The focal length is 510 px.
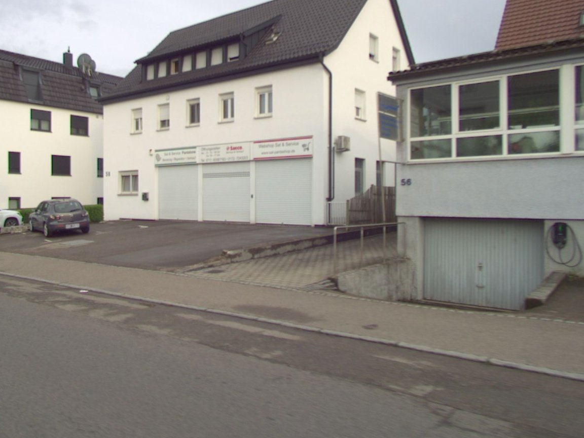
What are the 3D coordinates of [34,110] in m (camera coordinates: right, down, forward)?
(-16.51, -6.78, 30.26)

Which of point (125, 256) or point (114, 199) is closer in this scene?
point (125, 256)

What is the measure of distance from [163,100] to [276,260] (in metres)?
15.0

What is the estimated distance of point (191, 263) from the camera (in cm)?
1239

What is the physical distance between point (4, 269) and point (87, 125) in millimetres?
24247

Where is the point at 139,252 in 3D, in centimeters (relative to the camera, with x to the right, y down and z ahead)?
(-456, 99, 1476)

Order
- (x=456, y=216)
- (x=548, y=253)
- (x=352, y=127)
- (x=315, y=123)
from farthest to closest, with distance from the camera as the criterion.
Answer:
(x=352, y=127) → (x=315, y=123) → (x=456, y=216) → (x=548, y=253)

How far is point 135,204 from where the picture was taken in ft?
87.0

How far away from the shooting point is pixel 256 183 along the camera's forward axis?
73.8ft

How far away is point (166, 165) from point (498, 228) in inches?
666

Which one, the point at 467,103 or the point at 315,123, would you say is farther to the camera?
the point at 315,123

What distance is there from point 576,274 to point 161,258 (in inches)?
372

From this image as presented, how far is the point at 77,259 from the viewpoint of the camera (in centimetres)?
1355

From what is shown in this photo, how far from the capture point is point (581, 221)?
458 inches

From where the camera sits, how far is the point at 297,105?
21.1 meters

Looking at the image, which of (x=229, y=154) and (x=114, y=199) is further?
(x=114, y=199)

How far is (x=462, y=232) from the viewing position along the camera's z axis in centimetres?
1319

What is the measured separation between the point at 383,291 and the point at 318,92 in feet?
35.4

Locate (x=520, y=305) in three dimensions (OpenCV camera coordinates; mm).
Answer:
(5079, 1898, 12593)

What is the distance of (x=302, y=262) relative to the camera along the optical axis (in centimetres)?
1304

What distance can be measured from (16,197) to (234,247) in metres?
21.0

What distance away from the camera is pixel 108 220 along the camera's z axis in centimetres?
2773

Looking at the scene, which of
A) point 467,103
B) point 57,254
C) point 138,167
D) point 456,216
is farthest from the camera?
point 138,167
